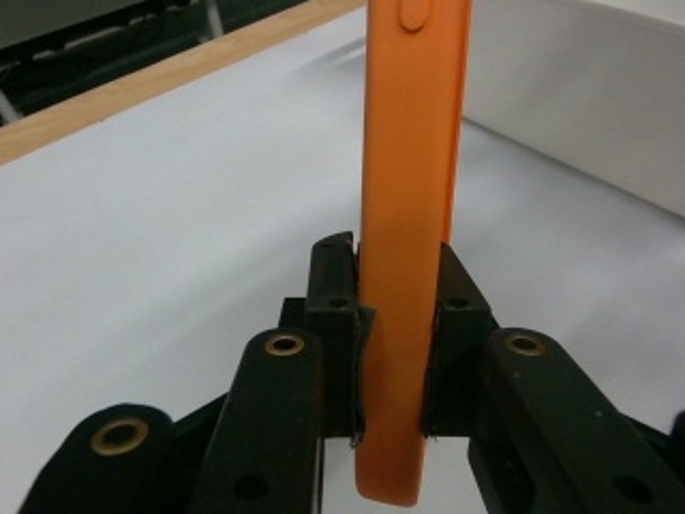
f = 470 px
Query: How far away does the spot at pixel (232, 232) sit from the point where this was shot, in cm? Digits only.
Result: 26.8
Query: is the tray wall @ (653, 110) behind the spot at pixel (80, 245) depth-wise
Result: No.
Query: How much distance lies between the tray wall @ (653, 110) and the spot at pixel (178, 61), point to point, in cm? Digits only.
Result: 40.6
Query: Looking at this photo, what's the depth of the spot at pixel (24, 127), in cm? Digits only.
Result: 39.2
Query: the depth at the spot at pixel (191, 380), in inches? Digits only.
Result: 8.2
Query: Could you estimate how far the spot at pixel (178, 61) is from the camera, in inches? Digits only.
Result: 17.9
